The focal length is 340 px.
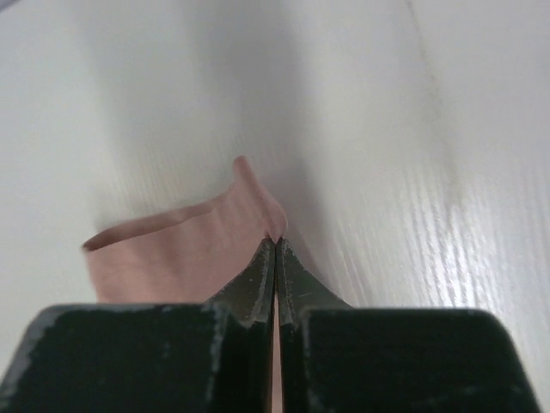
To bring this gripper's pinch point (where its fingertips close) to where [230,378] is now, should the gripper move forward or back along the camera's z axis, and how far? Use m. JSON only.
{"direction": "back", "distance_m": 0.107}

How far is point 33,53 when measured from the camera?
22.3 centimetres

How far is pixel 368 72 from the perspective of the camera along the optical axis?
0.18 metres

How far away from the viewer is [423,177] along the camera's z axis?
0.18 m

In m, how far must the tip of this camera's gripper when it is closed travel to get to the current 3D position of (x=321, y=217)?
0.05

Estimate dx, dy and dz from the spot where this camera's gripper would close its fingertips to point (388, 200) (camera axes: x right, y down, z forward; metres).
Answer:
(0.061, -0.018, 0.033)

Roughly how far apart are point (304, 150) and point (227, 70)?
6.5 centimetres

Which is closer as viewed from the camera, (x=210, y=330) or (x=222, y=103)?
(x=210, y=330)

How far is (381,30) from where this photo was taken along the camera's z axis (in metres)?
0.18

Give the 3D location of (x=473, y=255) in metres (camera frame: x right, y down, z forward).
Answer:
(0.103, 0.028, 0.177)

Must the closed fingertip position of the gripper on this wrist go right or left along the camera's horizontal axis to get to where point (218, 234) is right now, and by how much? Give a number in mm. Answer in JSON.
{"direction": "left", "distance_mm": 35}

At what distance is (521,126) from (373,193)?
0.08 m

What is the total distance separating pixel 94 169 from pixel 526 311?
267 mm

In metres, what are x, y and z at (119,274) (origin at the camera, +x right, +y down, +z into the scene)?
(-0.107, 0.048, 0.227)

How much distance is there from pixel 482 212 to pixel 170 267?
184 millimetres

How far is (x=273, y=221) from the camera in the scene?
0.19m

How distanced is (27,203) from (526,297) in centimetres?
31.6

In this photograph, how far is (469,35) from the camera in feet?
0.55

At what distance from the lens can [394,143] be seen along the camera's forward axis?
179 mm

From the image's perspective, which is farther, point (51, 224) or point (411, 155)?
point (51, 224)

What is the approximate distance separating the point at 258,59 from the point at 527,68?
0.447 ft

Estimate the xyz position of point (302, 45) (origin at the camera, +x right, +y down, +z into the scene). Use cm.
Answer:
(1.3, -8.6, 18.6)

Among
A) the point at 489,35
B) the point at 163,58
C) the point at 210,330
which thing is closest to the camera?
the point at 210,330

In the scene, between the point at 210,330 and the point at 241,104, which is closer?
the point at 210,330

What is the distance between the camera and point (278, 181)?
7.70 inches

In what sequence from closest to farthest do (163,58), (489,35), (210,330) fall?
(210,330) → (489,35) → (163,58)

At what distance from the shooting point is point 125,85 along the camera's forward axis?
8.32 inches
